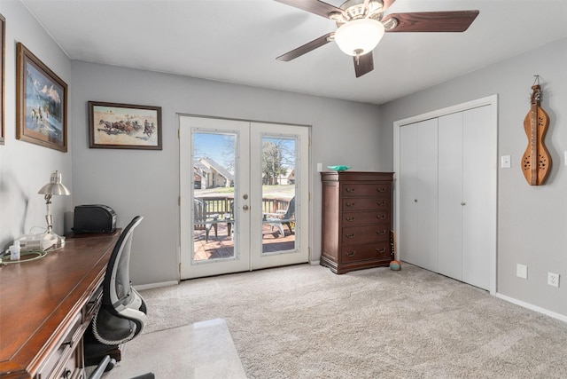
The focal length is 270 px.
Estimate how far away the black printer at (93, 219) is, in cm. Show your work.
Opposite edges: (73, 219), (116, 219)
Physical span: about 37.9 cm
Span in the image = 116 - 73 = 43 px
Distance = focal length * physical span / span in the image = 270 * 37.9 / 43 = 238.0 cm
